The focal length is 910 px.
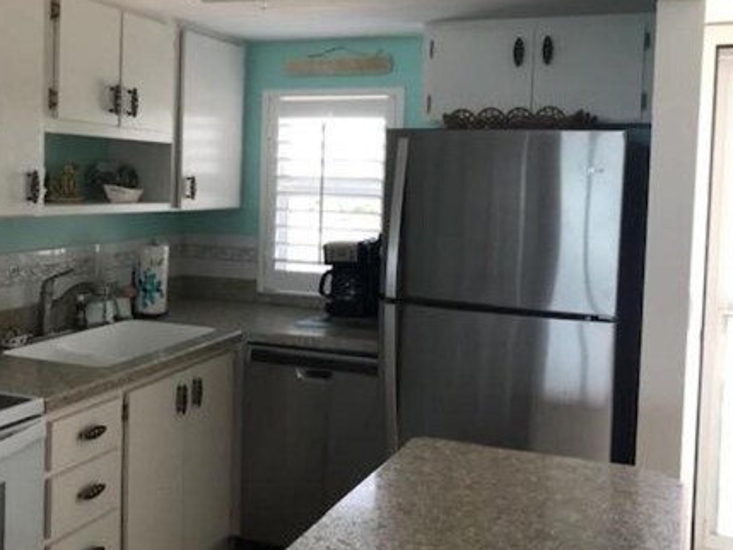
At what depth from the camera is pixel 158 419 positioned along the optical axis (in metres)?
2.96

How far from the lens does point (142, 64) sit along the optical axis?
3312 millimetres

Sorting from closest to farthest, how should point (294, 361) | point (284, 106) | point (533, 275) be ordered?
1. point (533, 275)
2. point (294, 361)
3. point (284, 106)

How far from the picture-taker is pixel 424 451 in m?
1.91

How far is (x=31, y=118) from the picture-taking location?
276 cm

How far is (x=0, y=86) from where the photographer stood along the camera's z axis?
2.61 m

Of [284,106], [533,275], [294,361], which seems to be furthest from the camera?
[284,106]

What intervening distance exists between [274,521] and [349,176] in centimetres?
147

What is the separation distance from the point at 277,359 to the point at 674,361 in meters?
1.40

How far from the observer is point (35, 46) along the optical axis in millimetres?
2740

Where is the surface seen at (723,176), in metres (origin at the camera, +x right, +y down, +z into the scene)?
(1.42, -0.39, 3.70)

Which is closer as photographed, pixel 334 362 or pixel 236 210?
pixel 334 362

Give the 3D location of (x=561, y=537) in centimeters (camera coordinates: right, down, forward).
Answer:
(31, 42, 149)

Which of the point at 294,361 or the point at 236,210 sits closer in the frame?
the point at 294,361

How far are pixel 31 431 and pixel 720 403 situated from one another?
9.00 feet

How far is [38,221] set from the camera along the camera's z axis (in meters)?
3.28

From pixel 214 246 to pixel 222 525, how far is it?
1.34 metres

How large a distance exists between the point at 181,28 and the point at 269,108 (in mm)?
636

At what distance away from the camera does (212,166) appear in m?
3.85

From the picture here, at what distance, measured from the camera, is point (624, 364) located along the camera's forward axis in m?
2.94

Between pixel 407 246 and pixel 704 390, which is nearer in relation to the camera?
pixel 407 246

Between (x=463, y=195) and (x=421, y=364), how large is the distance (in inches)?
22.6

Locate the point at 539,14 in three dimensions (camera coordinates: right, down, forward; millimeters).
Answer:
(614, -930, 3257)
